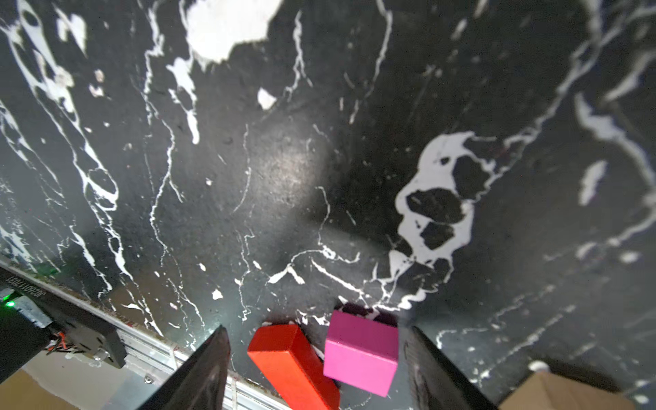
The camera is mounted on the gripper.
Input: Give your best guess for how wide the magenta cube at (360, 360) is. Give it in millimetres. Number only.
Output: 30
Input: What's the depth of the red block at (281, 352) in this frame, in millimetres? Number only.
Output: 115
